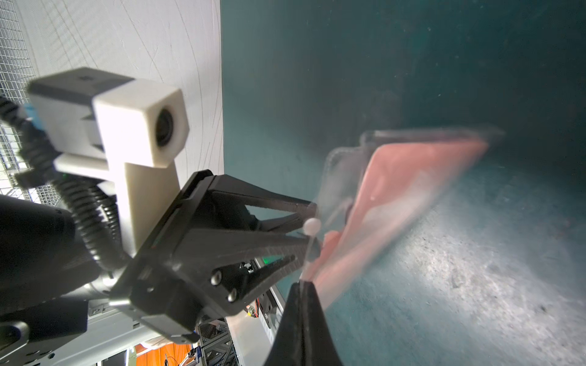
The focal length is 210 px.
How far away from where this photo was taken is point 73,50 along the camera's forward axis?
1.303 ft

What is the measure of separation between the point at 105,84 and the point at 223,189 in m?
0.077

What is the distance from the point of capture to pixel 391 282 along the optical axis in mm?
176

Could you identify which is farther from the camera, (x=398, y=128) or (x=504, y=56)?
(x=398, y=128)

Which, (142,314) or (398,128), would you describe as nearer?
(142,314)

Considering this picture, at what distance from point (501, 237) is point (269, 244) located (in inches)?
5.16

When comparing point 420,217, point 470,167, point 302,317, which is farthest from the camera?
point 420,217

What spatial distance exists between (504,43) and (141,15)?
0.584 meters

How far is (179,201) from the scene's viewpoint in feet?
0.448

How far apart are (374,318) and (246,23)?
0.457 m

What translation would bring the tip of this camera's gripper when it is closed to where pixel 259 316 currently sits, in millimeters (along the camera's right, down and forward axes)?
(-84, 231, 363)

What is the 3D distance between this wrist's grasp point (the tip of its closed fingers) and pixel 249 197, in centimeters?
7.1

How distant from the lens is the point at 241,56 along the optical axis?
40.8cm

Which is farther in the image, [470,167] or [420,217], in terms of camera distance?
[420,217]

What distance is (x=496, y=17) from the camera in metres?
0.108

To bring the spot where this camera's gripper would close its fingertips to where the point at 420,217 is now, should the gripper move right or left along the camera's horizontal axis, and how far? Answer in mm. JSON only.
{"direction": "right", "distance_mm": 87}

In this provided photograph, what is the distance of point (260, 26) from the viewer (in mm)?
329

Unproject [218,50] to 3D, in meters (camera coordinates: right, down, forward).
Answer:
(-0.190, -0.301, 0.506)

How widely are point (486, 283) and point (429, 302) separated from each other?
0.042 metres

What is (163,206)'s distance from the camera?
0.421 ft

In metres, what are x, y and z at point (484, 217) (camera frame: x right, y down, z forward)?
(0.111, 0.020, 0.120)

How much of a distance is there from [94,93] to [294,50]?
0.229 meters

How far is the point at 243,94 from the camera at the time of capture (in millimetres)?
417

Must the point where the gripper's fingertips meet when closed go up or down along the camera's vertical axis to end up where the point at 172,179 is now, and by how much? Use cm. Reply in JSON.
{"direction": "up", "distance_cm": 5.2}

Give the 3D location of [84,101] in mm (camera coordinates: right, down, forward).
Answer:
(-80, -28, 78)

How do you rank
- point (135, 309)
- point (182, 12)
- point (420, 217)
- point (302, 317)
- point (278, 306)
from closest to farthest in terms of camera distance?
point (302, 317) < point (135, 309) < point (420, 217) < point (278, 306) < point (182, 12)

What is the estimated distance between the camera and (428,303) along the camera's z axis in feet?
0.499
